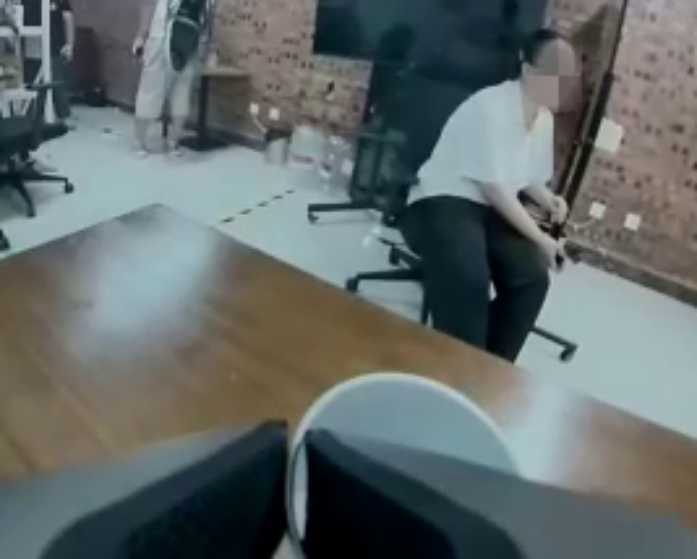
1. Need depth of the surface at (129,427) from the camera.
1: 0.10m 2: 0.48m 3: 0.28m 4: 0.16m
3
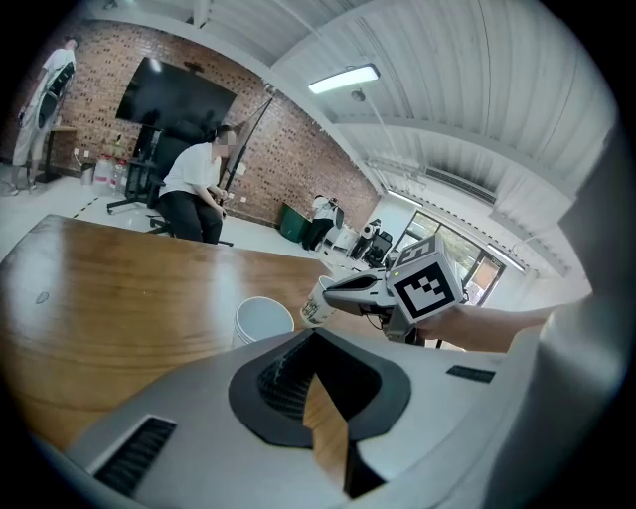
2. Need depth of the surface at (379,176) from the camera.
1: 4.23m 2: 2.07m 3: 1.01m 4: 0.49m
1
